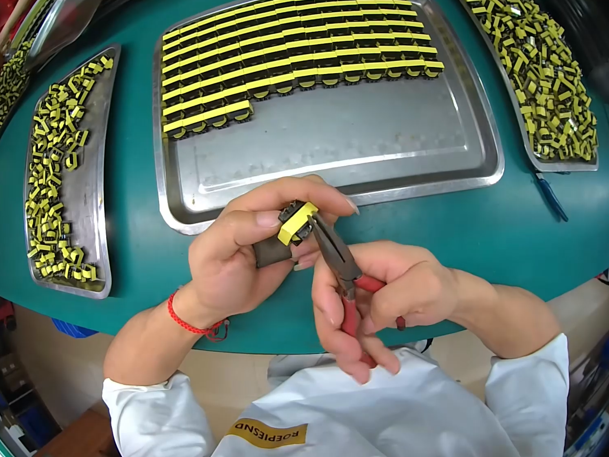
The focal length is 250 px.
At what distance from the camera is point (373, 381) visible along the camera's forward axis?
29.0cm

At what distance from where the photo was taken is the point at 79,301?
2.143 ft

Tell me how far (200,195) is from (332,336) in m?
0.195

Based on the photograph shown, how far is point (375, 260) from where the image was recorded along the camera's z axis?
0.159m

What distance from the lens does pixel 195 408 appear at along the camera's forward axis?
0.723 ft

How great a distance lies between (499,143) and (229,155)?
31.0cm

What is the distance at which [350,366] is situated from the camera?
149mm

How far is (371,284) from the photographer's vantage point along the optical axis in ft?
0.530

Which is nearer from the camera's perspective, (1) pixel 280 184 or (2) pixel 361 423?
(1) pixel 280 184

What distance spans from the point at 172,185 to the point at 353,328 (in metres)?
0.233

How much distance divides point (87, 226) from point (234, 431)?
33.5 centimetres

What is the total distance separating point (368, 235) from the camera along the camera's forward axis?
0.811 ft

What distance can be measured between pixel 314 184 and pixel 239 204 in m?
0.055

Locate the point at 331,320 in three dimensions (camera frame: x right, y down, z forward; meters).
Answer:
(0.017, 0.056, 0.146)

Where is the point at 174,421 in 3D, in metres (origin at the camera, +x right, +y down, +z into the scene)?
(-0.131, 0.206, 0.181)

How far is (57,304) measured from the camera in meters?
0.625

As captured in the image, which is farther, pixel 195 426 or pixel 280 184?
pixel 195 426

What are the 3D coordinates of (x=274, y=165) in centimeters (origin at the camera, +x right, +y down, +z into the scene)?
(-2.9, -6.3, 24.7)

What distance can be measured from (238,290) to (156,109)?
0.744 ft

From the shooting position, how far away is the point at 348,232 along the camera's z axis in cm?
24.8
